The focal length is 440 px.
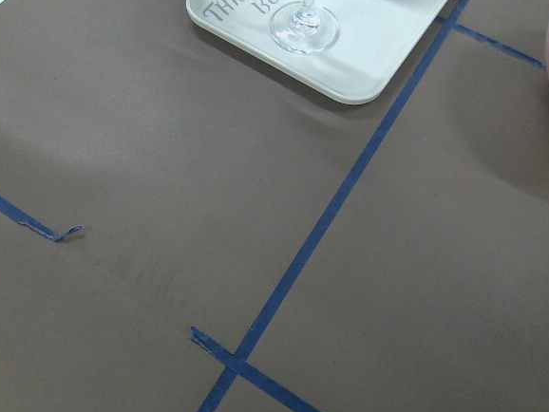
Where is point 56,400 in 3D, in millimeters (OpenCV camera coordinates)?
(-147, 131, 296)

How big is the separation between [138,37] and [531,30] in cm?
40.8

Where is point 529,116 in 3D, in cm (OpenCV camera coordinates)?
(24.0, -8.5, 41.6)

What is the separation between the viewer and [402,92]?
42.3 cm

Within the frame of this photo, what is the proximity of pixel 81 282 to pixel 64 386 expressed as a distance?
73 millimetres

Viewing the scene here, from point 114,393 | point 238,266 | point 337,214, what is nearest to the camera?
point 114,393

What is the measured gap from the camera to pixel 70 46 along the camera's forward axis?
17.07 inches

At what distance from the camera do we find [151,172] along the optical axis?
37.5 centimetres

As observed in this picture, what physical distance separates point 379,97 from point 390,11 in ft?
0.379

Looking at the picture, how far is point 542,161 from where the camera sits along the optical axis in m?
0.394

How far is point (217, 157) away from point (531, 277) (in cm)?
27.3

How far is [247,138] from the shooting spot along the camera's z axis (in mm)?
394

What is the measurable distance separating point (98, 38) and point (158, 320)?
290 millimetres

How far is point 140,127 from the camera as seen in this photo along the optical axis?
0.395 meters

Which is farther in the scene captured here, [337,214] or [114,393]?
[337,214]

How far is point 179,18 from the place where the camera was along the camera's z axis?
0.455 meters

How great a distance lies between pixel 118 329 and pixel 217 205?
12.1cm

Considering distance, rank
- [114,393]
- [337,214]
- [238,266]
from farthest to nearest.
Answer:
[337,214] → [238,266] → [114,393]

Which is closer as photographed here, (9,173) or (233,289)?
(233,289)

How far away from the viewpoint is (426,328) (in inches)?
12.84

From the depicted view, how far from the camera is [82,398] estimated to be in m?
0.297

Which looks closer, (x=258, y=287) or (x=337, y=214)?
(x=258, y=287)

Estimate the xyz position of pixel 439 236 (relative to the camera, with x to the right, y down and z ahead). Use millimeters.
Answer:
(134, 25, 359)
